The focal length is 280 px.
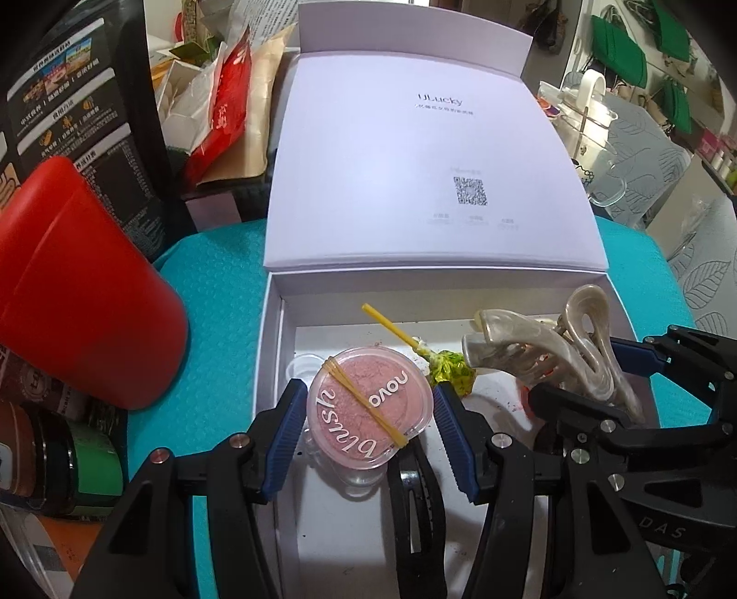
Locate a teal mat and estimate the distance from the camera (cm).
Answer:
(217, 323), 17.7 cm

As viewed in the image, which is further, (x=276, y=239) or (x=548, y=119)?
(x=548, y=119)

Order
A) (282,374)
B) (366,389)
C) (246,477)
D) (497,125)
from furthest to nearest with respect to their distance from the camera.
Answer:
(497,125) → (282,374) → (366,389) → (246,477)

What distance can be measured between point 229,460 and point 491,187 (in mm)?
181

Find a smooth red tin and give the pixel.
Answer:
(83,295)

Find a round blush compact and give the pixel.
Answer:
[369, 406]

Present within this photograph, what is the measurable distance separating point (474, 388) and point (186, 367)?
188mm

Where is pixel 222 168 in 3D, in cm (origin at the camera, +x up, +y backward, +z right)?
(10.5, -16.9, -10.6)

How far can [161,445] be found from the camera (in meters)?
0.133

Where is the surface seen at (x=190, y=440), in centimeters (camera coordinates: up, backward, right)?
(-8.0, -13.8, -11.0)

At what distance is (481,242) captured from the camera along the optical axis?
5.45 inches

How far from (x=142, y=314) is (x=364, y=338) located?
0.449ft

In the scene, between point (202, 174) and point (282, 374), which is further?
point (202, 174)

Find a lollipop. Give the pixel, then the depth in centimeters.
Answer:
(449,369), 14.1 centimeters

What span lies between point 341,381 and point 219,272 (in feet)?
0.467

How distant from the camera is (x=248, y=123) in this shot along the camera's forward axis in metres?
0.159

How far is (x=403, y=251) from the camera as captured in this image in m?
0.135

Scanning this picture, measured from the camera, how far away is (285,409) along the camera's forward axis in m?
0.093

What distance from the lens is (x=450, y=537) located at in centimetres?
11.4

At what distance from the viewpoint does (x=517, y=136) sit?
0.158m

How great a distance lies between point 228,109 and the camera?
0.472 ft
